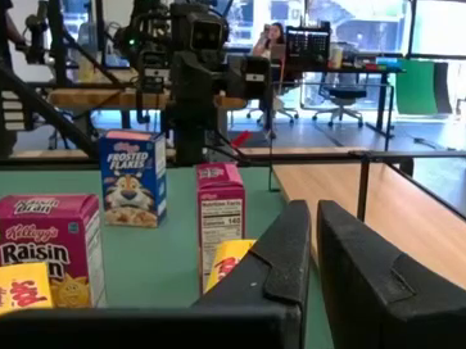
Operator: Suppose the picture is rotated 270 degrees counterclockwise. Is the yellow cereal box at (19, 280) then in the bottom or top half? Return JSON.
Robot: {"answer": "top"}
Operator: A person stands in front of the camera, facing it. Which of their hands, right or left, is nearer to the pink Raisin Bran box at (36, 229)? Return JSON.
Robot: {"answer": "right"}
